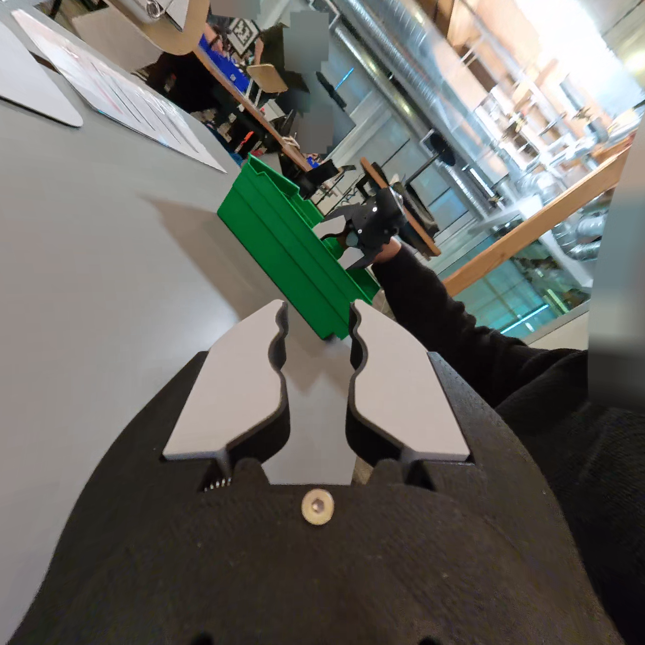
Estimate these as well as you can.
- How far is the point at (92, 300) from me, looking through this camera?
- 7.2 inches.
- How far is the point at (285, 275) from me, looking through this camera?
- 16.6 inches.
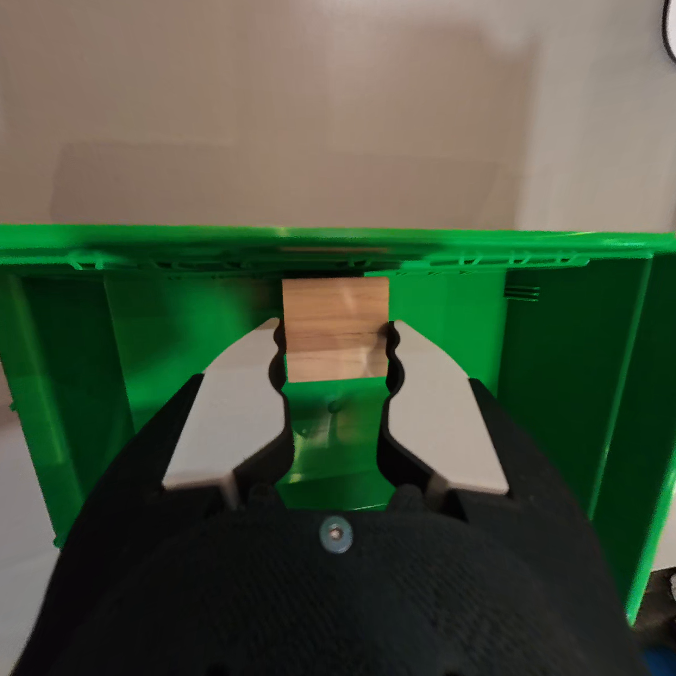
- How far is the point at (525, 413) from me, looking through this camera?
- 7.9 inches.
- How far is the point at (111, 225) from me, looking through this camera?
- 2.8 inches.
